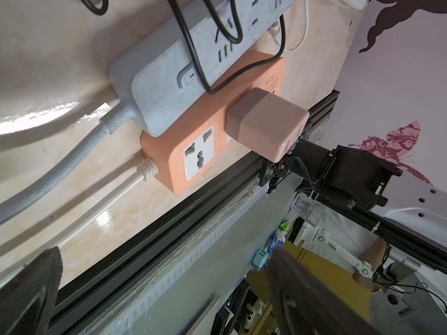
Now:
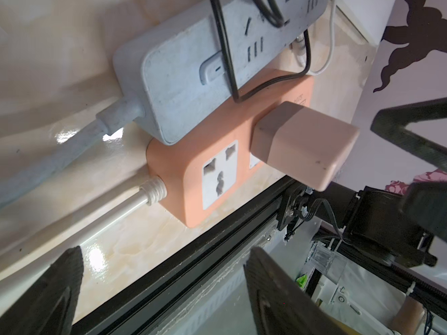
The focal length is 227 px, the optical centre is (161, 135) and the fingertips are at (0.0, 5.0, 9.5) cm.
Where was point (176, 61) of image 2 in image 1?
[157, 76]
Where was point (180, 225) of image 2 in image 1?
[170, 192]
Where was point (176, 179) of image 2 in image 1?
[163, 161]
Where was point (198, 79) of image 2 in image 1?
[176, 85]
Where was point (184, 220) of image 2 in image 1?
[172, 189]
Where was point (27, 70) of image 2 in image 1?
[47, 93]
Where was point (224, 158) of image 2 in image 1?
[201, 141]
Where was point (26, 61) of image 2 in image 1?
[45, 86]
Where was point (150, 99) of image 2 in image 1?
[139, 107]
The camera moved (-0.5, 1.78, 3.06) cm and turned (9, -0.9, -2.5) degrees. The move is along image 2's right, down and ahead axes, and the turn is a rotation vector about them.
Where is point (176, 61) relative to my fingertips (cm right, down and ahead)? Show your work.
In image 1: (157, 76)
Lens distortion: small
Corrected for the turn = (157, 76) rotated by (-9, 0.9, 2.5) degrees = (162, 113)
Shift in y = 113 - 61 = 52 px
Pixels from centre = 113 - 135 = -22 px
Depth = (focal length × move down - pixels from centre × move ahead) / shift = (227 × 1.78 - (-22) × 3.06) / 52 = (404.06 - (-67.32)) / 52 = 471.38 / 52 = 9.1 cm
Right of the camera ≈ 0.6 cm
Down from the camera ≈ -2.8 cm
Offset = (right, down, depth) - fingertips = (0.6, -2.8, 9.1) - (0.0, 5.0, 9.5) = (0.6, -7.8, -0.4) cm
Between the fingers? no
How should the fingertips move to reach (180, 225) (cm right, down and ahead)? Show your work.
In image 1: (170, 192)
Lens distortion: small
Corrected for the turn = (170, 192) rotated by (-9, 0.9, 2.5) degrees = (171, 232)
Shift in x = 171 - 180 = -9 px, too small to triangulate
Estimated depth ≈ 18.1 cm
Right of the camera ≈ 1.5 cm
Down from the camera ≈ 6.8 cm
Offset = (right, down, depth) - fingertips = (1.5, 6.8, 18.1) - (0.0, 5.0, 9.5) = (1.5, 1.8, 8.6) cm
Between the fingers? no
